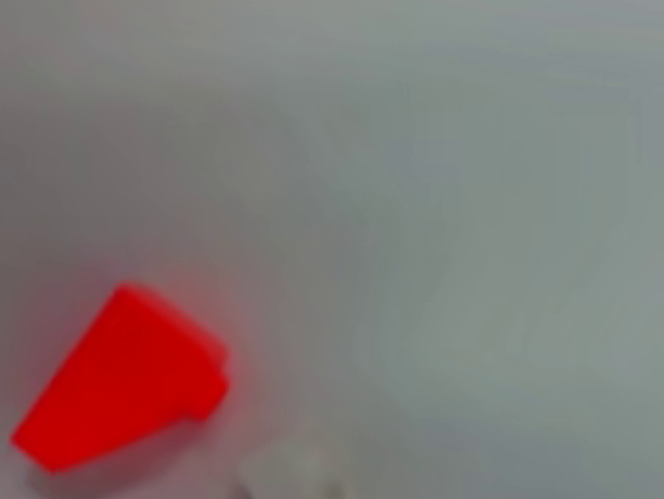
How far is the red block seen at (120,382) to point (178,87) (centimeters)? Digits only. 5.2
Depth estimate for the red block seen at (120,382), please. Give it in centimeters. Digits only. 19.4
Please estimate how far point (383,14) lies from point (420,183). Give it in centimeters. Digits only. 3.0
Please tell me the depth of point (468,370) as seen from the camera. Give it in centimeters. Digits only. 20.0
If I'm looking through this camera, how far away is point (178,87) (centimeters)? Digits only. 20.9
